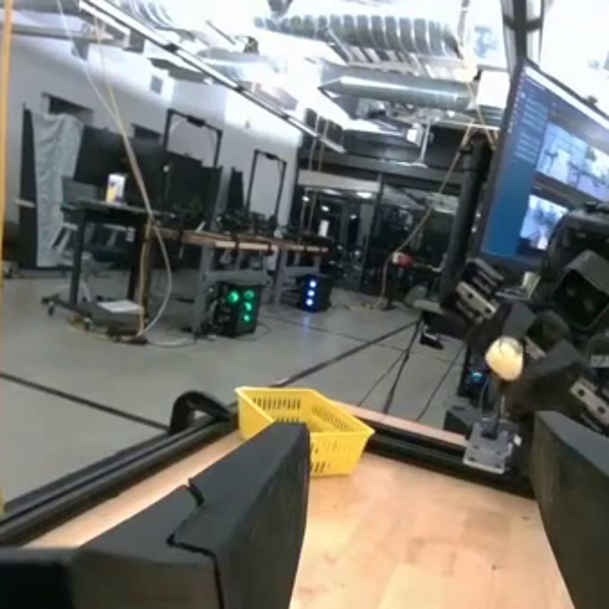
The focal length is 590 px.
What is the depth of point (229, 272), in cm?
507.1
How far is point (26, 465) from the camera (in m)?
2.242
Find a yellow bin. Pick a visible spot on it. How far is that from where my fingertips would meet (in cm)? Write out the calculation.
Where the fingertips would meet: at (419, 431), depth ≈ 11.0 cm
Yellow bin: at (290, 406), depth ≈ 75.1 cm
Forward = object depth - fingertip depth = 75.1 - 11.0 = 64.1 cm
Right of the fingertips ≈ -10.6 cm
Down from the fingertips ≈ 8.0 cm
Total distance = sqrt(forward^2 + right^2 + down^2) = sqrt(64.1^2 + (-10.6)^2 + 8.0^2) = 65.5 cm
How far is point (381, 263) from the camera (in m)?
5.850
